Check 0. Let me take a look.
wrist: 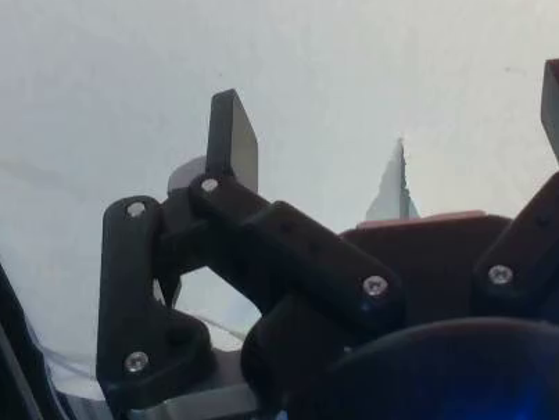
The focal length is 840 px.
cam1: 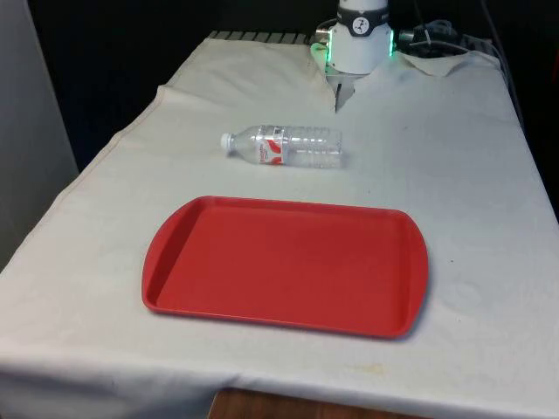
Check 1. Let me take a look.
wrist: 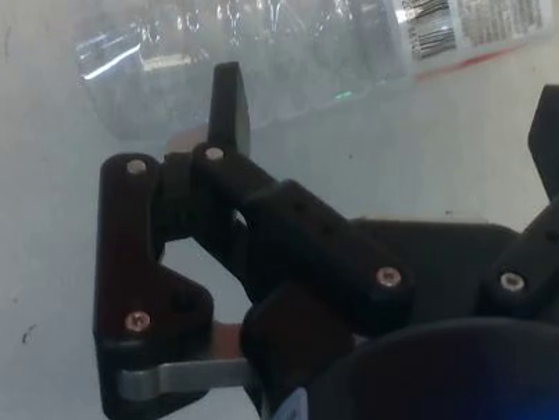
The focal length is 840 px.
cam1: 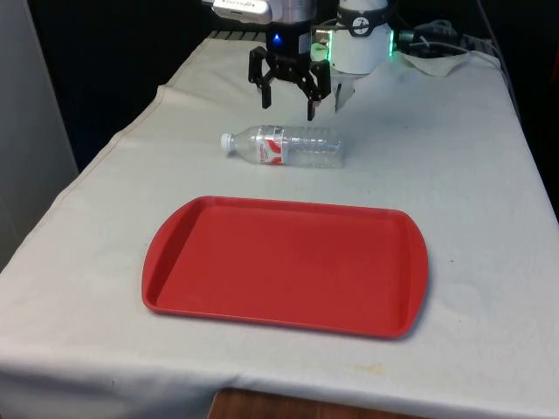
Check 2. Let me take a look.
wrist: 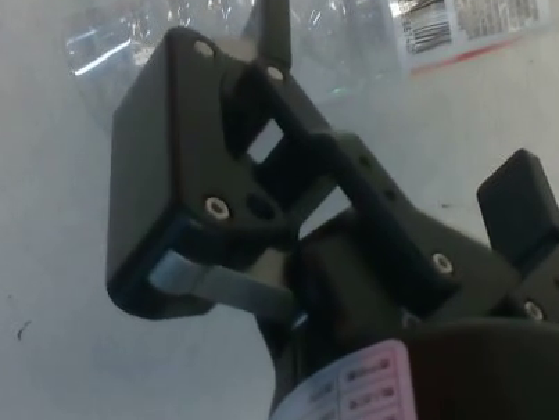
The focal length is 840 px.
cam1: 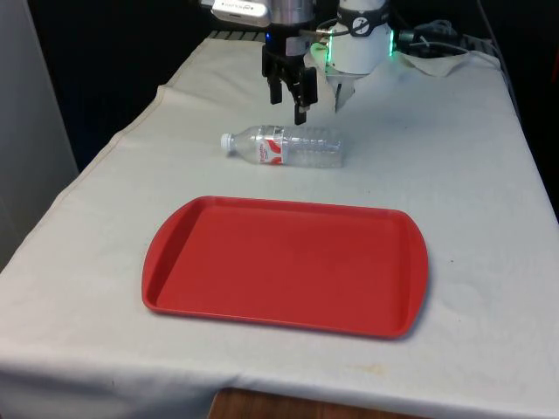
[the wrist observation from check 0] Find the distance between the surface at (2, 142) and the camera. 27.3 inches
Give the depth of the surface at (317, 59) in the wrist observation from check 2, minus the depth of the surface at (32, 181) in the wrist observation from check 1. -4.1 inches
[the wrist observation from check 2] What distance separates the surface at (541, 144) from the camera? 14.6 inches
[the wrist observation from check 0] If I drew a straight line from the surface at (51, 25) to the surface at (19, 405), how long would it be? 27.5 inches
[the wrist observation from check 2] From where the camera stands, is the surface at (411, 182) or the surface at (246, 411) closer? the surface at (411, 182)
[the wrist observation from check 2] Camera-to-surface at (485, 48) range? 10.7 inches
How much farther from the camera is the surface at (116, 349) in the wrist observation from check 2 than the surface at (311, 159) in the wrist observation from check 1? 3.1 inches
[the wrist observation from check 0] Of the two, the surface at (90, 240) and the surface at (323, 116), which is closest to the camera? the surface at (323, 116)
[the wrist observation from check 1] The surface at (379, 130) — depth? 14.4 inches
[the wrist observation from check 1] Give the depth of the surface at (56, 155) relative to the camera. 14.5 inches
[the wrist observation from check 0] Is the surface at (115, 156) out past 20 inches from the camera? yes
